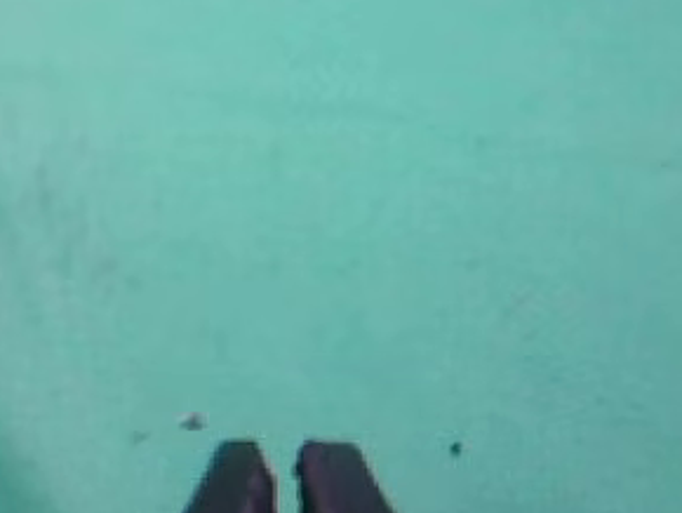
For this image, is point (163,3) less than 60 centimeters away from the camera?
Yes.

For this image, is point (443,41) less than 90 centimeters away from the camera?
Yes.

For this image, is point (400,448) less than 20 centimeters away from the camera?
No.

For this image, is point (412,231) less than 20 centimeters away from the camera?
No.

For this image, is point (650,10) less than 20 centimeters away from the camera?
No.

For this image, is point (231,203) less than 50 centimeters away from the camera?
Yes.

